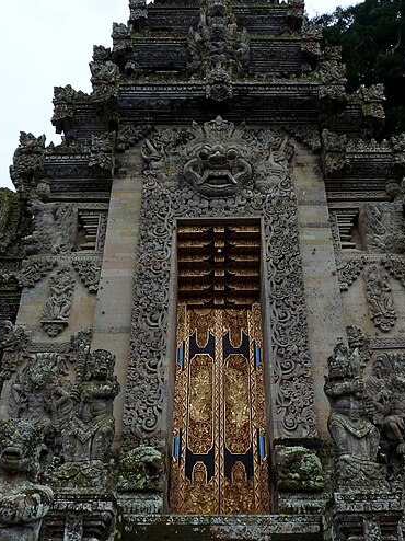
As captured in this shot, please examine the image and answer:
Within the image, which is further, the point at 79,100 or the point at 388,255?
the point at 79,100

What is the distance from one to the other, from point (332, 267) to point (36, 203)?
18.5ft

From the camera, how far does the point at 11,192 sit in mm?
13504

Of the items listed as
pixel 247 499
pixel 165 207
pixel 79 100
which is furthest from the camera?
pixel 79 100

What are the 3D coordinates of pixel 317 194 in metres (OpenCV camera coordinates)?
(2.13, -1.40, 11.89)

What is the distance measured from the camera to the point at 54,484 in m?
7.17

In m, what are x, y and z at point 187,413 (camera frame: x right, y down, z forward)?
(-0.24, 2.32, 10.60)

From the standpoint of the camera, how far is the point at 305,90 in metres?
12.8

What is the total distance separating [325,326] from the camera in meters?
10.2

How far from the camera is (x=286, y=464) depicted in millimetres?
8746

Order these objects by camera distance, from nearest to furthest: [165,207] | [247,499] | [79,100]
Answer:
[247,499], [165,207], [79,100]

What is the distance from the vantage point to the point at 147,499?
8601mm

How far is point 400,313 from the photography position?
10535 millimetres

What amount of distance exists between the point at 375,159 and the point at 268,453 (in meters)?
6.03

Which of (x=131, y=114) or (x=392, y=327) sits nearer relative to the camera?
(x=392, y=327)

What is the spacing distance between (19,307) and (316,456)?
5.51 metres

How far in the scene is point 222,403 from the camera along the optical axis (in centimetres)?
1066

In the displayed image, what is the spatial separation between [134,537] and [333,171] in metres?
7.36

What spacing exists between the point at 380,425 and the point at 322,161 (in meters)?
5.28

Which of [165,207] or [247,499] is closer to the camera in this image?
[247,499]

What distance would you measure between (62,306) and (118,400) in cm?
210

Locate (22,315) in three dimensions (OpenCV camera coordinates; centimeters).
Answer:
(-297, 75, 1081)

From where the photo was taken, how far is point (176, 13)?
17373 millimetres
